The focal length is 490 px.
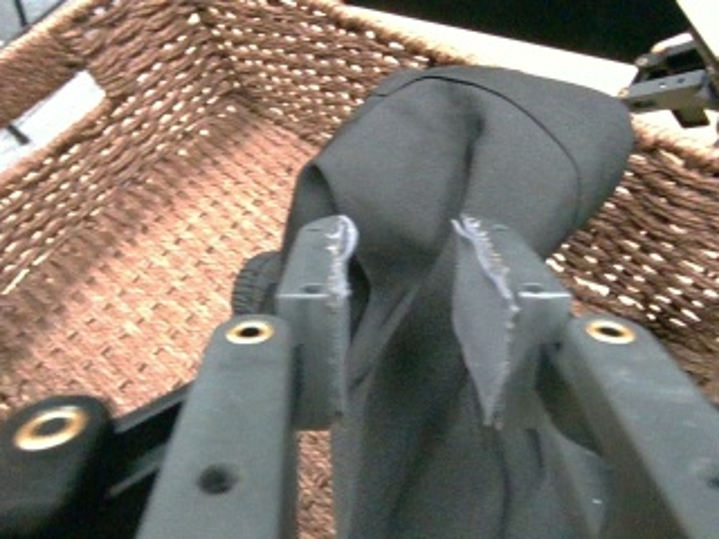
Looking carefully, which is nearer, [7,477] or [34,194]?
[7,477]

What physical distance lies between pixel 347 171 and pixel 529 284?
0.254ft

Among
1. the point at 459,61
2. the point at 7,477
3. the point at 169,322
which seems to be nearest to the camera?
the point at 7,477

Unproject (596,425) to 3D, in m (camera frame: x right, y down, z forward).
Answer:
(0.032, 0.021, 0.064)

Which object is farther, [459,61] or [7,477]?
[459,61]

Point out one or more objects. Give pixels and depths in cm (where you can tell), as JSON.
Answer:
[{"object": "basket", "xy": [120, 203], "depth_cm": 34.8}, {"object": "dark cloth", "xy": [479, 135]}]

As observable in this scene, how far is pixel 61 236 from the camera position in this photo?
0.33m

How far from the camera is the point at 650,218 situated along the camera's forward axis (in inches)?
8.61

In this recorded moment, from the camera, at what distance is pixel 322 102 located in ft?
1.05

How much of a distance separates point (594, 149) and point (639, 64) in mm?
205

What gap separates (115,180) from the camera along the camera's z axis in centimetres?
34.0

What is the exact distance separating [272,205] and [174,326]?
102 millimetres

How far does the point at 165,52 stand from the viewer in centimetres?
32.6

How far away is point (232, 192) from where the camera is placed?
0.34 m

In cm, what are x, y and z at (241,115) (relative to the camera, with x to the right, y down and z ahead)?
(-9.2, -12.0, 38.2)

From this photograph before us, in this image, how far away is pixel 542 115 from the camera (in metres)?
0.15

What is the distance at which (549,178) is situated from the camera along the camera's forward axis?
139mm

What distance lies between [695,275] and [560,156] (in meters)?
0.13
